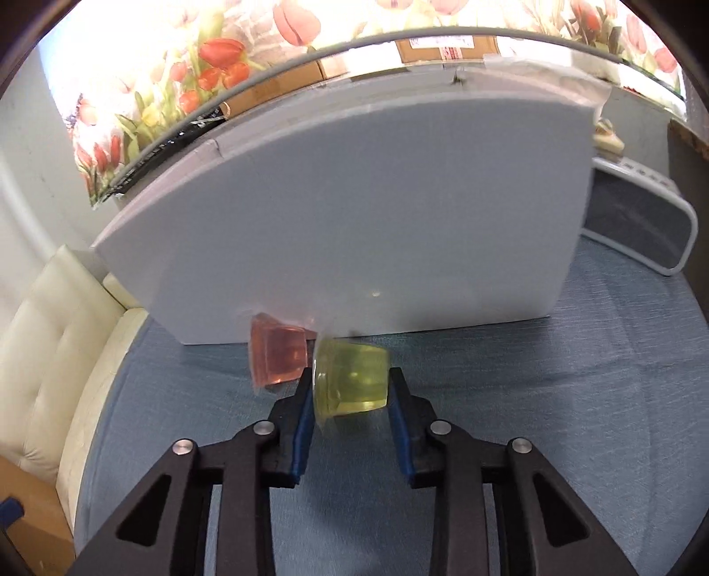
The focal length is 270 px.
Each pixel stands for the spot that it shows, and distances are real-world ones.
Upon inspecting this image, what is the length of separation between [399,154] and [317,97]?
0.706 ft

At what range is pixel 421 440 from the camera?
7.5 centimetres

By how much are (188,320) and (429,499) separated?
19.1cm

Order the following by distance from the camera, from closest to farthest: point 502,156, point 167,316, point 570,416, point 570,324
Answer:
point 502,156 < point 570,416 < point 570,324 < point 167,316

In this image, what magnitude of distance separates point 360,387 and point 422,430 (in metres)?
0.046

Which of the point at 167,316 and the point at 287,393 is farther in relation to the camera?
the point at 167,316

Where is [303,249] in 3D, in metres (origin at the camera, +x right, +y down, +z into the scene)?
(-0.020, -0.024, 0.115)

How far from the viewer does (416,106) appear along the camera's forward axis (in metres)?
0.064

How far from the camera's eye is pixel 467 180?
81 mm

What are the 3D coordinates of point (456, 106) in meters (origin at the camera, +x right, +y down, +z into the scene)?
(0.032, -0.061, 0.061)

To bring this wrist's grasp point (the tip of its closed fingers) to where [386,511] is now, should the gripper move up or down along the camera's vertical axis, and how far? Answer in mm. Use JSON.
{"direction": "down", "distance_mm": 59}

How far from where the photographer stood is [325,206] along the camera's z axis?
0.318ft

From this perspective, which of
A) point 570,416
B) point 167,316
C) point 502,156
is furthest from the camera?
point 167,316

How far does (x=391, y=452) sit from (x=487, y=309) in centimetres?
8.9

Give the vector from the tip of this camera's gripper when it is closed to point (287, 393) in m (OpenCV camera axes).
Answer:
(-0.039, 0.017, 0.027)

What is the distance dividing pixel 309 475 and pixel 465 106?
17.0 cm

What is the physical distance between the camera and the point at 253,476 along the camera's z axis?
0.058 metres

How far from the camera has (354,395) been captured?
12.0cm

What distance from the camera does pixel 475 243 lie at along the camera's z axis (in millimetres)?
101

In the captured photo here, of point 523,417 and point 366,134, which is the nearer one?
point 366,134

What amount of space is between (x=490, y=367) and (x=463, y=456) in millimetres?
79

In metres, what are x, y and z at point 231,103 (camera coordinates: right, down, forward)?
(-0.234, -0.401, 0.392)

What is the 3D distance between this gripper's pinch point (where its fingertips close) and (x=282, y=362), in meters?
0.044

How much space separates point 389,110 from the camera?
2.64 inches

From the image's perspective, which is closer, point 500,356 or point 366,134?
point 366,134

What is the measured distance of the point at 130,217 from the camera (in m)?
0.104

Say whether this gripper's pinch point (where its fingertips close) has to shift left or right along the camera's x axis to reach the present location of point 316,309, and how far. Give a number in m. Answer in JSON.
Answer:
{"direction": "left", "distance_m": 0.019}
